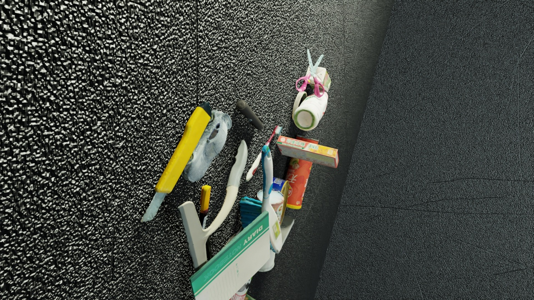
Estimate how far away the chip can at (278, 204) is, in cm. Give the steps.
Opposite edges: (261, 190), (264, 272)
Actual size across the line of sight ≈ 21.0 cm
Size in the image = sqrt((264 - 261)^2 + (272 - 190)^2) = 82 px
Focal length ≈ 380 px
Distance from the camera = focal length * actual size / size in the image = 380 * 21.0 / 82 = 97.3 cm
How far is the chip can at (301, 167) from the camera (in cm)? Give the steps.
Opposite edges: (307, 138), (289, 208)
Actual size across the line of sight ≈ 21.8 cm
Size in the image = sqrt((307 - 289)^2 + (208 - 138)^2) = 72 px
Distance from the camera = focal length * actual size / size in the image = 380 * 21.8 / 72 = 115.1 cm
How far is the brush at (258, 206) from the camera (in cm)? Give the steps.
Opposite edges: (264, 145), (277, 253)
Actual size across the line of sight ≈ 23.4 cm
Size in the image = sqrt((277 - 264)^2 + (253 - 145)^2) = 109 px
Distance from the camera = focal length * actual size / size in the image = 380 * 23.4 / 109 = 81.6 cm
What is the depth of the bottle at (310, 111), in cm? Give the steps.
Opposite edges: (305, 91), (305, 130)
Actual size across the line of sight ≈ 10.8 cm
Size in the image = 130 - 91 = 39 px
Distance from the camera = focal length * actual size / size in the image = 380 * 10.8 / 39 = 105.2 cm
